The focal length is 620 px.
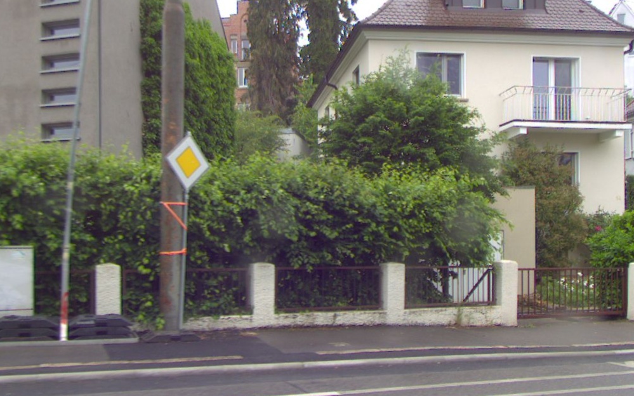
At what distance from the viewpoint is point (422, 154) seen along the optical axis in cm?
1444

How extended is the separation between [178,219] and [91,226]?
64.3 inches

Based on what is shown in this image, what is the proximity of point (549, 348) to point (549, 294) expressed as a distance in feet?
28.0

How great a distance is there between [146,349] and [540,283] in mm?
13540

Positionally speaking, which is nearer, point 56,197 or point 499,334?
point 56,197

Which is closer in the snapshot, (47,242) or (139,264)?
(47,242)

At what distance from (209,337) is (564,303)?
33.4 ft

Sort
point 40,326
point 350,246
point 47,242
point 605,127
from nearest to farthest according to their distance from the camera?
point 40,326 < point 47,242 < point 350,246 < point 605,127

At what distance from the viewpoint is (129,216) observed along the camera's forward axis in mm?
9239

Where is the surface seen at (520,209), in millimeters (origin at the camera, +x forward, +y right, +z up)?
(18737, 5909, -357)

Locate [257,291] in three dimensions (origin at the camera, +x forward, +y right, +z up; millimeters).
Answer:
(9834, -943, -1436)

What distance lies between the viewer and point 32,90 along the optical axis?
15536 millimetres

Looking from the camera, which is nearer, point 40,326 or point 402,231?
point 40,326

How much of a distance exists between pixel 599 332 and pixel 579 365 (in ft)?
10.7

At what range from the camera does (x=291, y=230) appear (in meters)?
10.1

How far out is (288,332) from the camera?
9.89 metres

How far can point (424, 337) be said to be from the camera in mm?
9370

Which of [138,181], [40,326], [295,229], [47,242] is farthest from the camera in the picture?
[295,229]

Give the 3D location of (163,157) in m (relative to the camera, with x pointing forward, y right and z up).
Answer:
(8.91, -2.22, 0.56)

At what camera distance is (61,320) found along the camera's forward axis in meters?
8.07

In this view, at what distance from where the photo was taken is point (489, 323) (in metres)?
11.4

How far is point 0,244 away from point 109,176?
188 cm

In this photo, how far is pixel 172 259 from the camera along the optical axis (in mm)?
8988
